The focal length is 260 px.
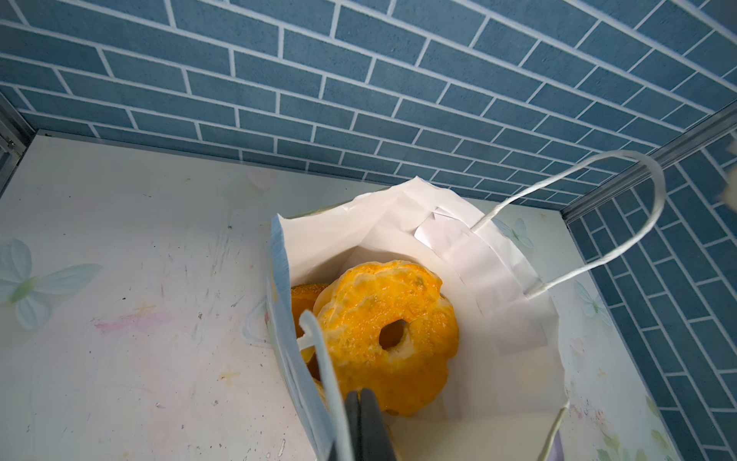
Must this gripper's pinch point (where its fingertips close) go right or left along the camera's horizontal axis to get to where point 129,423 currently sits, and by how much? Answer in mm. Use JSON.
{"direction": "left", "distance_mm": 254}

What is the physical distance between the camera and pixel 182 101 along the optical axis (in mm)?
387

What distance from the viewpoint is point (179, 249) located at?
0.380 metres

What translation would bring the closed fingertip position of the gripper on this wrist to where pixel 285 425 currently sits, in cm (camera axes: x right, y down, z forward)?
(-9.2, 15.4, 23.3)

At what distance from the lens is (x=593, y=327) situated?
585 millimetres

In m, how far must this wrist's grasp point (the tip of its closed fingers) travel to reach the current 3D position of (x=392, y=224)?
0.141

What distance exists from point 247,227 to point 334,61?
0.873 feet

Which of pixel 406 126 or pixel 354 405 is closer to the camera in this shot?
pixel 354 405

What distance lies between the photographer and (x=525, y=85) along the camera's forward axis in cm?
41.2

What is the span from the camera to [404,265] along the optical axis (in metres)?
0.226

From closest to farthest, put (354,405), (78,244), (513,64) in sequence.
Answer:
1. (354,405)
2. (78,244)
3. (513,64)

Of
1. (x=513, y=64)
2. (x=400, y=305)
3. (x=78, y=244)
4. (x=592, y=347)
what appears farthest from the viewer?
(x=592, y=347)

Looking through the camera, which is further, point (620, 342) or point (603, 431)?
point (620, 342)

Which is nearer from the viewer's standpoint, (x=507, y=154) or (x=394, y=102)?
(x=394, y=102)

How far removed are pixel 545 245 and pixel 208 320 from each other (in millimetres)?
746

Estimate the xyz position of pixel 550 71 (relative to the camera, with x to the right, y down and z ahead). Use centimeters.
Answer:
(29.5, -25.9, 39.8)

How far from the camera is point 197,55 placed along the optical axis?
33.9 cm

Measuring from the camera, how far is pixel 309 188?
0.499m

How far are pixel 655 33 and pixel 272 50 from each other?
534mm

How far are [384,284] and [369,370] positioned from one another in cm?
6.7

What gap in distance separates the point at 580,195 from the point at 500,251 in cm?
75.1

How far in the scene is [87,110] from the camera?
38.6 cm

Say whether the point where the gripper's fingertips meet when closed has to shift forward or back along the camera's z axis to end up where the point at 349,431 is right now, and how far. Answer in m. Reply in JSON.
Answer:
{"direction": "back", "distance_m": 0.021}

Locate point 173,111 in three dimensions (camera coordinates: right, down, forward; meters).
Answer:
(-0.286, -0.202, 0.399)

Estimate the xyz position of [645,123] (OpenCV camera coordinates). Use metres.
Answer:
(0.570, -0.238, 0.514)

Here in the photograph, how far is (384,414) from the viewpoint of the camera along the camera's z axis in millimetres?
214

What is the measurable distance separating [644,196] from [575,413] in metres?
0.524
